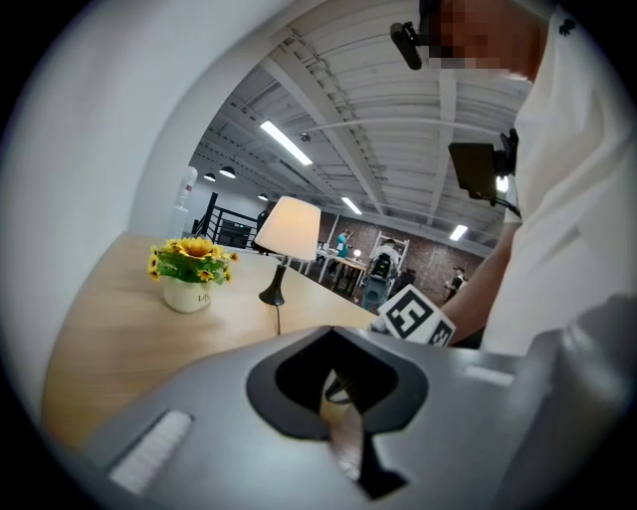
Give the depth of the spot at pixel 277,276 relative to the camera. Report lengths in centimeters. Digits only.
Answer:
50.6
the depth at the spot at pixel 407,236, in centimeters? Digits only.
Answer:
434.2
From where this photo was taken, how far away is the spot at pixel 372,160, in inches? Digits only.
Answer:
106.8
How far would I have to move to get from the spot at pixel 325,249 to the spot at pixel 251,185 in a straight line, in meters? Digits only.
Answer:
3.747
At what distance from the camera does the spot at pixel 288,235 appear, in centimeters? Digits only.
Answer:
42.0
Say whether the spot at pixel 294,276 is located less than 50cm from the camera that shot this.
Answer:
no
